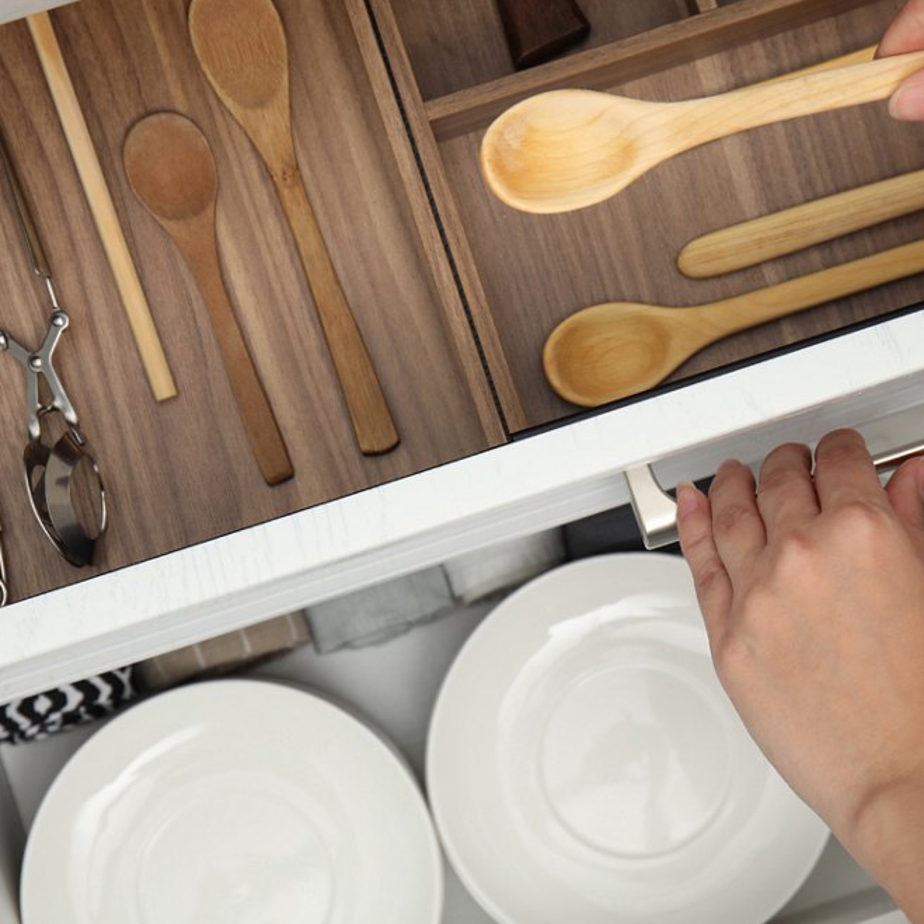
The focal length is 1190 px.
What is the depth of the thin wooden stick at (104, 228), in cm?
67.9
